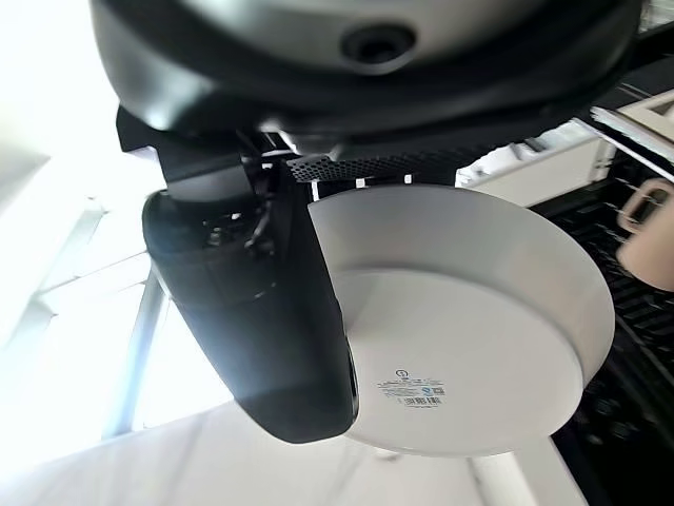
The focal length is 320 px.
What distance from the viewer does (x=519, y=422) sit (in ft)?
0.524

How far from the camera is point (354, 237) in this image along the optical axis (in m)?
0.120

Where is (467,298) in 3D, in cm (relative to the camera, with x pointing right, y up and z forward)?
(5.0, -1.3, 11.9)

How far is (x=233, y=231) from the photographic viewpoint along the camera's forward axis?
0.193 ft

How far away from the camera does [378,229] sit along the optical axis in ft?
0.394

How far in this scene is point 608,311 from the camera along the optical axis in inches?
5.35

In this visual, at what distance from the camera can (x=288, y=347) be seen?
7.2cm

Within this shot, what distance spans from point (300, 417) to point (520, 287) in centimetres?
8.8

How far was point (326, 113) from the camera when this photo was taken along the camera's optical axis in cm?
4.9

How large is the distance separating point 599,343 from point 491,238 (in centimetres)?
6.9

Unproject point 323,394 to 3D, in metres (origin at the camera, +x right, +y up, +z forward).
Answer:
(-0.003, -0.034, 0.083)

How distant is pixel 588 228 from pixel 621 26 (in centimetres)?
59.9

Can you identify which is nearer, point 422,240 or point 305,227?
point 305,227

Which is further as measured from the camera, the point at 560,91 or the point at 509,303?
the point at 509,303

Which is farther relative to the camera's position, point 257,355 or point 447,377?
point 447,377

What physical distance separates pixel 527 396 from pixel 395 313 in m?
0.078

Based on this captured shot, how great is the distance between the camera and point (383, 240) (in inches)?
4.63

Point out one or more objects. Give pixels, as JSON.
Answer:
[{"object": "plate", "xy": [474, 337]}]
